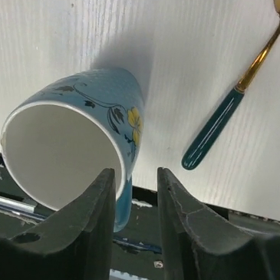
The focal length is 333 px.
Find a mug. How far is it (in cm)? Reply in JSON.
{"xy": [68, 143], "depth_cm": 24.4}
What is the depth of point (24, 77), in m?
0.299
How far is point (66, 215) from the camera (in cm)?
9.0
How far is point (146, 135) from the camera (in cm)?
29.8
